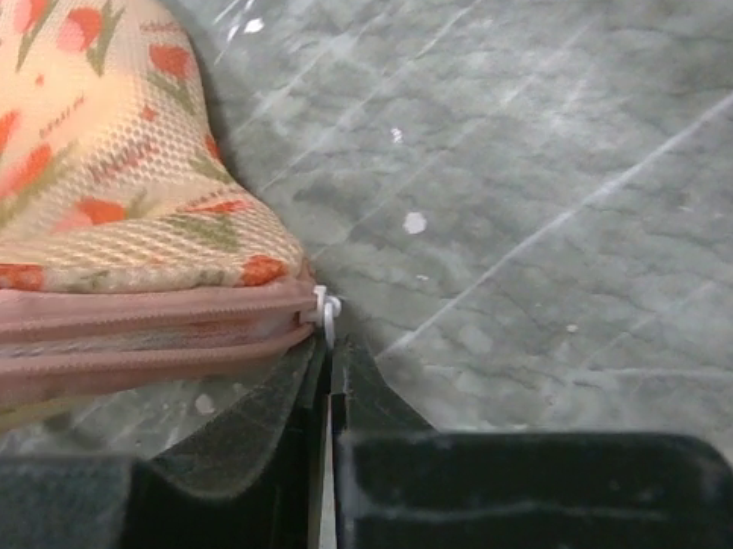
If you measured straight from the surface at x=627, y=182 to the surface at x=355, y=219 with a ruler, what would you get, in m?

roughly 0.080 m

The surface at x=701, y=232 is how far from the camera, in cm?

roughly 15.5 cm

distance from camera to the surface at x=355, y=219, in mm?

roughly 206 mm

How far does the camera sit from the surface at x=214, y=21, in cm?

roughly 26.2 cm

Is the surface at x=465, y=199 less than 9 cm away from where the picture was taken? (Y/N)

N

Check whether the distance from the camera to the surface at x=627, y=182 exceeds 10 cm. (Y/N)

Y

